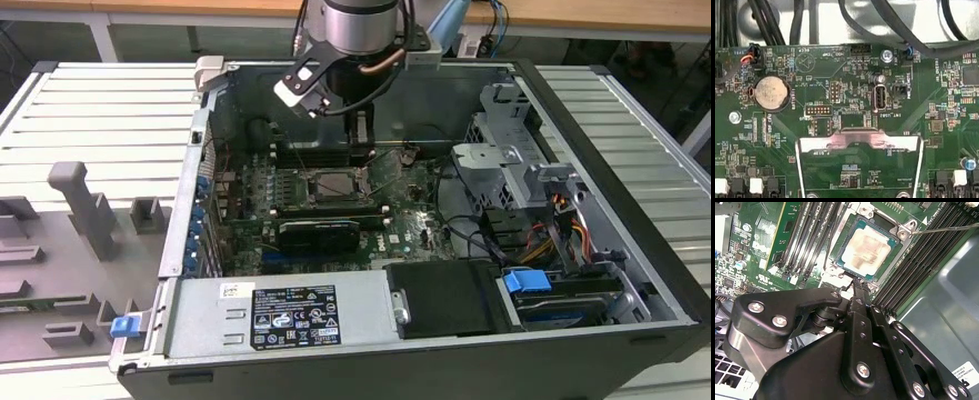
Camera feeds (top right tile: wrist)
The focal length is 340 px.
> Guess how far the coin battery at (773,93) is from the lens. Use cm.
The coin battery at (773,93) sits about 20.4cm away.
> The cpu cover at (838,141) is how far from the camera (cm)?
20.2cm from the camera.
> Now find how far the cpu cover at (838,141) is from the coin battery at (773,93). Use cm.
Roughly 4.8cm.
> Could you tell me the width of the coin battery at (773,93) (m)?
Looks like 0.023m.
